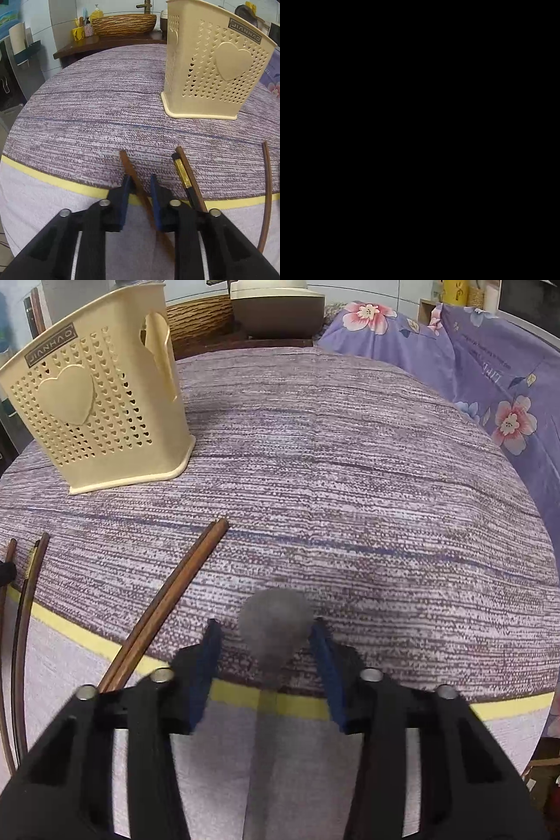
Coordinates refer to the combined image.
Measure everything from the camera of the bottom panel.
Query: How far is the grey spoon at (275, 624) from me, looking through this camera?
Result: 13.1 centimeters
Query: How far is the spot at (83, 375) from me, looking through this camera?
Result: 10.3 centimeters
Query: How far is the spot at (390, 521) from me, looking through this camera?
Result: 16.1 centimeters
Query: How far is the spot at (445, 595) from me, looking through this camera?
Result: 13.1 centimeters
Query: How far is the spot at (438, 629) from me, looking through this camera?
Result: 12.2 centimeters
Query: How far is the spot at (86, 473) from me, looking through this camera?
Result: 18.2 centimeters
